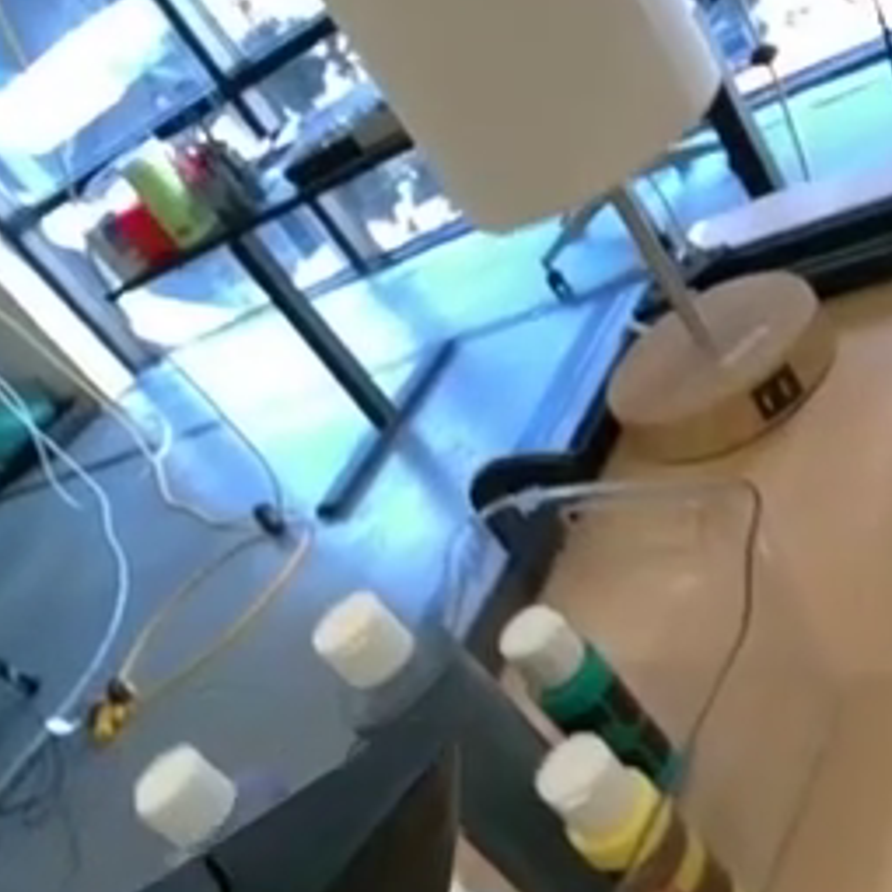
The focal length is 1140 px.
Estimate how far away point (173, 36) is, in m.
3.72
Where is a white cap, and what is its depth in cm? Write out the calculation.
Pixel: (365, 641)
Endpoints: (331, 609), (395, 673)
Apparent size = √((395 - 331)² + (673 - 609)²) = 91 px
Real size ≈ 3.2 cm
Distance from the camera = focal length × real size / apparent size = 1140 × 3.2 / 91 = 40.1 cm
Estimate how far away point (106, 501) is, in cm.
414.3
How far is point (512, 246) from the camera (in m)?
3.75
